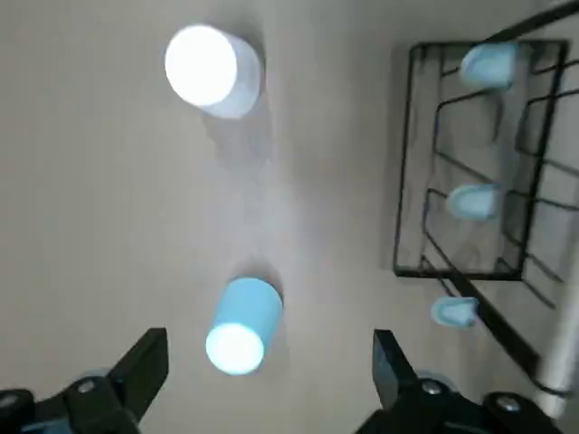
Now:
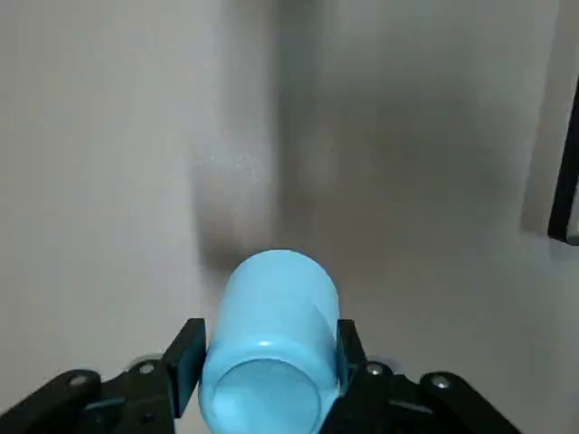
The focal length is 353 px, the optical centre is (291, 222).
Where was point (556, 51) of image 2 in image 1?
[386, 179]
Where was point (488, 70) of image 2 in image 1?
[352, 188]
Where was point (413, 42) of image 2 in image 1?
[313, 176]
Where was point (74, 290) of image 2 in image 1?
[147, 299]
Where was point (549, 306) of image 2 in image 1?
[397, 305]
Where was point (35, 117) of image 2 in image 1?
[125, 215]
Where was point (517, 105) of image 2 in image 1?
[369, 205]
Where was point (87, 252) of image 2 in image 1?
[153, 280]
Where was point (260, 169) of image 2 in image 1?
[239, 238]
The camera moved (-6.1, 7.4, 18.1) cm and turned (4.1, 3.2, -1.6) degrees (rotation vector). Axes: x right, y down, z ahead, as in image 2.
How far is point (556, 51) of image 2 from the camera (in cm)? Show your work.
Match in image 1: (386, 179)
Lens distortion: small
Without the rotation = (386, 179) rotated by (-4.1, -3.2, 1.6) degrees = (365, 207)
Parallax in x = 365 − 556 = -191 px
Pixels from centre = 365 − 291 = 74 px
Depth = (focal length × move right − pixels from centre × move ahead) / parallax = (353 × (-6.1) − 74 × 18.1) / (-191) = (-2153.3 − 1339.4) / (-191) = -3492.7 / (-191) = 18.3 cm
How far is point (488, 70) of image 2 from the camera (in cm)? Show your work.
Match in image 1: (352, 188)
Lens distortion: small
Without the rotation = (352, 188) rotated by (-4.1, -3.2, 1.6) degrees = (332, 215)
Parallax in x = 332 − 488 = -156 px
Pixels from centre = 332 − 291 = 41 px
Depth = (focal length × move right − pixels from centre × move ahead) / parallax = (353 × (-6.1) − 41 × 18.1) / (-156) = (-2153.3 − 742.1) / (-156) = -2895.4 / (-156) = 18.6 cm
